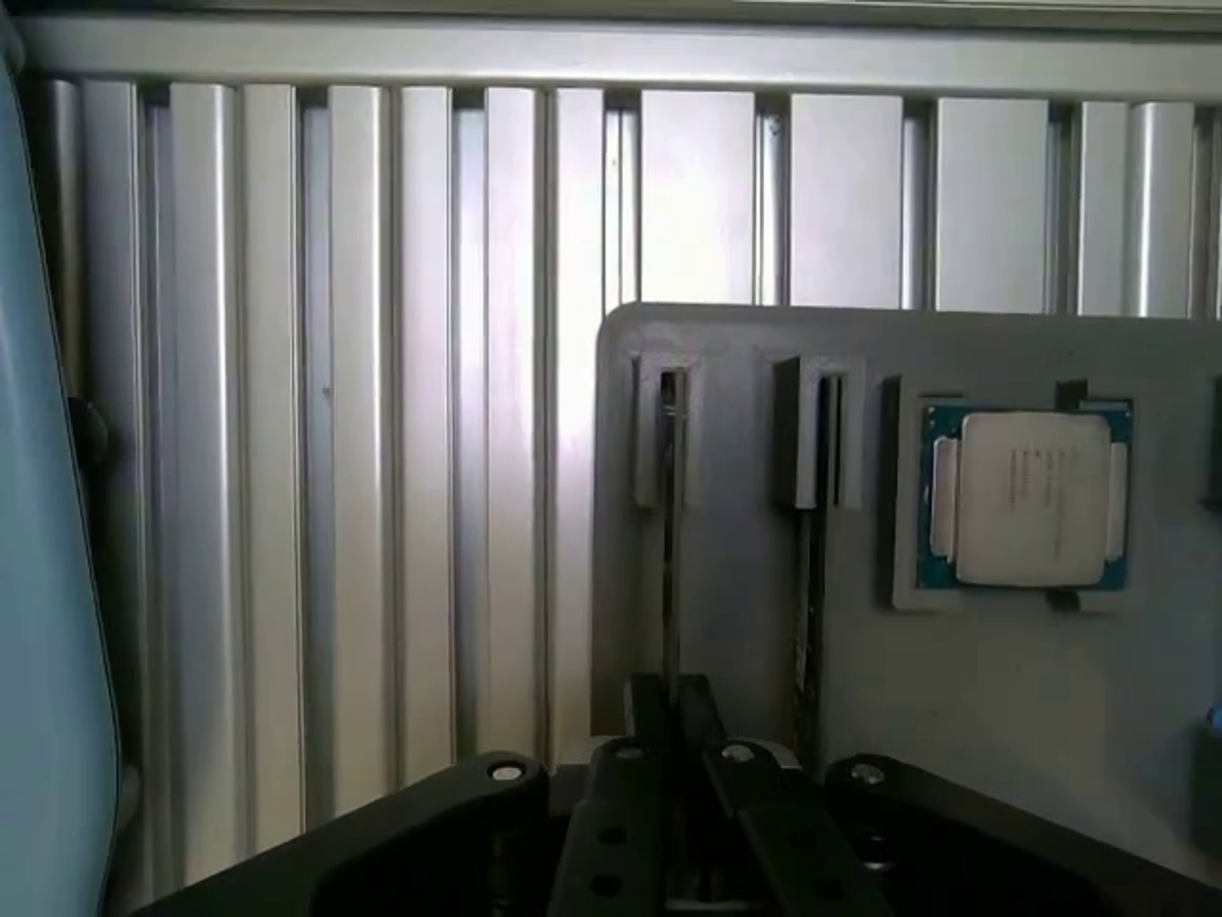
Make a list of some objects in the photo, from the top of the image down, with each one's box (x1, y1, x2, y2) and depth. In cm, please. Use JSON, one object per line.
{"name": "light blue plastic panel", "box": [0, 75, 120, 917], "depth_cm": 16.2}
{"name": "gray plastic tray", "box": [592, 306, 1222, 883], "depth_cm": 19.9}
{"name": "computer processor chip", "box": [918, 405, 1132, 588], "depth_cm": 18.2}

